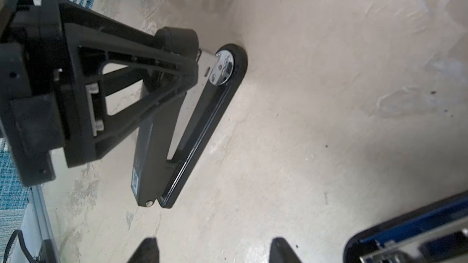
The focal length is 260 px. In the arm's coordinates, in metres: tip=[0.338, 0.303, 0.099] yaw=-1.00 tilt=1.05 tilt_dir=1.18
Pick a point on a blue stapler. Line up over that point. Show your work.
Blue stapler: at (446, 251)
Spot straight below the gripper: (310, 235)
Gap right in the image ≈ 0.063 m
Gap up in the image ≈ 0.001 m
Image right, in the arm's axes = (cos(yaw), sin(yaw)) = (cos(-1.00), sin(-1.00)) = (0.540, -0.841)
Image up, in the arm's axes = (-sin(yaw), cos(yaw)) = (0.841, 0.540)
Move = gap right × image right + gap up × image up = 0.063 × (0.540, -0.841) + 0.001 × (0.841, 0.540) = (0.035, -0.052) m
New position = tip + move = (0.338, 0.303) + (0.035, -0.052) = (0.373, 0.251) m
Distance to move = √(0.035² + (-0.052)²) = 0.063 m
Lined up before moving (within 0.02 m)? 0.063 ≥ 0.02, so no
